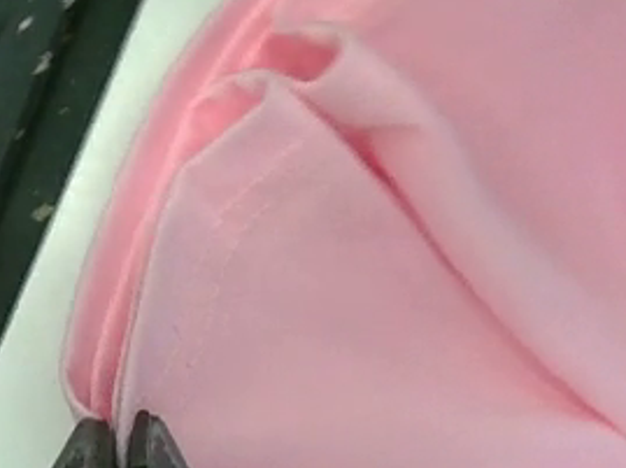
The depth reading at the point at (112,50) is 0.22 m.
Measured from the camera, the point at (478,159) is 0.24 m away.
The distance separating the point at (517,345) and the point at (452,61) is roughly 0.07 m.
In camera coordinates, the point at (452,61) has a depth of 0.24 m.
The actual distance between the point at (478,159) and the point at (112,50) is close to 0.09 m.
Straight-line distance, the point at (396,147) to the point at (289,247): 0.03 m.
